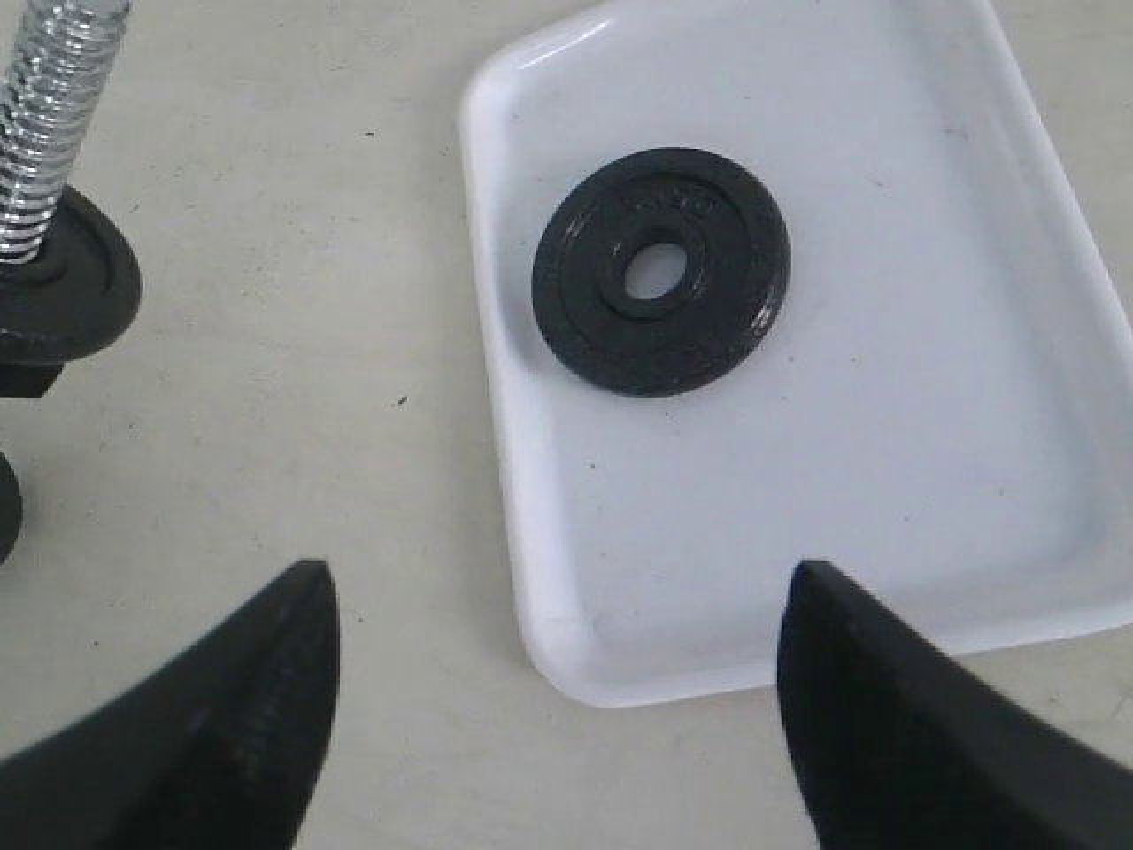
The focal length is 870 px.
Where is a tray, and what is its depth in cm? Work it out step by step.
Location: (921, 533)
Endpoints: (488, 370), (1113, 292)
Size in the image = √((1113 - 488)² + (370 - 292)²) = 630 px
Real size ≈ 20.4 cm
Distance from the camera = focal length · real size / size in the image = 870 · 20.4 / 630 = 28.2 cm
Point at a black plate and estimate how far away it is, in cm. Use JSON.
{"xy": [659, 270], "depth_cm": 31.8}
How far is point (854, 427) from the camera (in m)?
0.277
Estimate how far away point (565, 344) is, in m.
0.311
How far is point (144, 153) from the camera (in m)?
0.447
